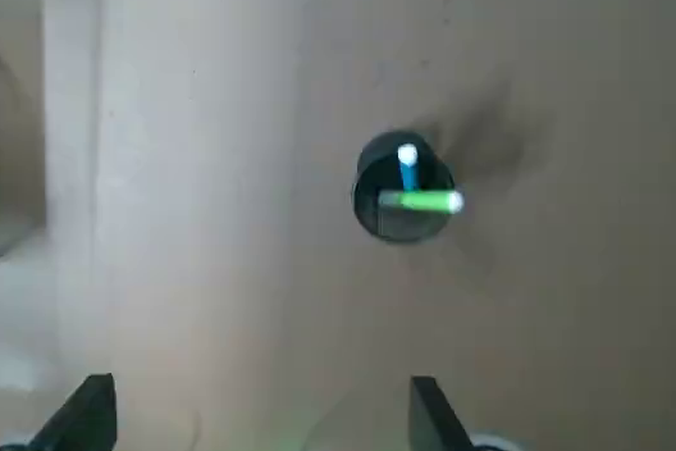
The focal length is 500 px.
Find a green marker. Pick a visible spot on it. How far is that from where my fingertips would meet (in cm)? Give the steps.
Where the fingertips would meet: at (265, 379), depth ≈ 15.6 cm
Green marker: at (446, 203), depth ≈ 41.9 cm
Forward = object depth - fingertip depth = 41.9 - 15.6 = 26.3 cm
Right of the fingertips ≈ 13.9 cm
Down from the fingertips ≈ -5.7 cm
Straight-line distance = sqrt(forward^2 + right^2 + down^2) = sqrt(26.3^2 + 13.9^2 + (-5.7)^2) = 30.3 cm
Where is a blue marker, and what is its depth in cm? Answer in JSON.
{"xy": [409, 155], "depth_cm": 40.6}
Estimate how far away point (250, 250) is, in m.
0.588
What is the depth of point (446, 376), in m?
0.605
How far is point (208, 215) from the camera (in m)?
0.581
